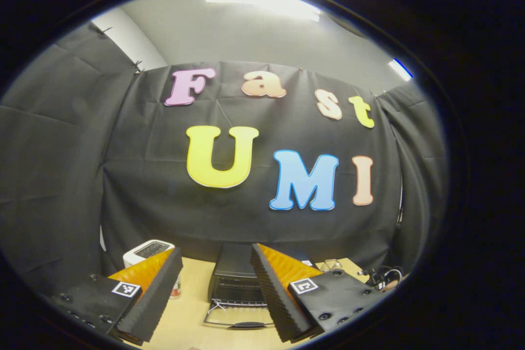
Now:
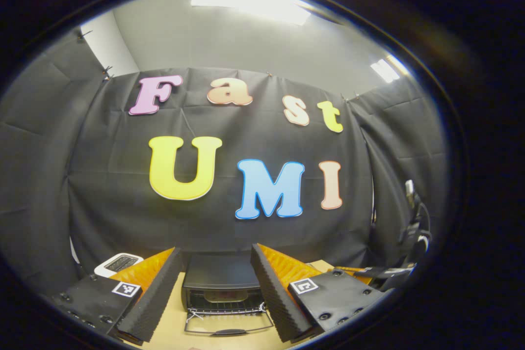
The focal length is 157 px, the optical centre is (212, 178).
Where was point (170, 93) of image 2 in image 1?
[205, 85]
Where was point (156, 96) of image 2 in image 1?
[191, 88]
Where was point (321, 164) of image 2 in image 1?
[354, 159]
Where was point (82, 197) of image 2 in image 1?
[116, 184]
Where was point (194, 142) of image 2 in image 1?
[231, 131]
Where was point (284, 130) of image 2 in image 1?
[318, 123]
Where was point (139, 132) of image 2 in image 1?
[175, 122]
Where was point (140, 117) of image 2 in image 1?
[176, 108]
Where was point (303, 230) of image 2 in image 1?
[334, 225]
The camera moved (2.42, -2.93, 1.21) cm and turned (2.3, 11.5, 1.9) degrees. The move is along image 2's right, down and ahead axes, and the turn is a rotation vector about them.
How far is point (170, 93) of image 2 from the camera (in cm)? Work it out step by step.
In image 1: (205, 85)
Lens distortion: too large to triangulate
Depth ≈ 76.6 cm
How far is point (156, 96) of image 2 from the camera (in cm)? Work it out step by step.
In image 1: (191, 88)
Lens distortion: too large to triangulate
Depth ≈ 77.0 cm
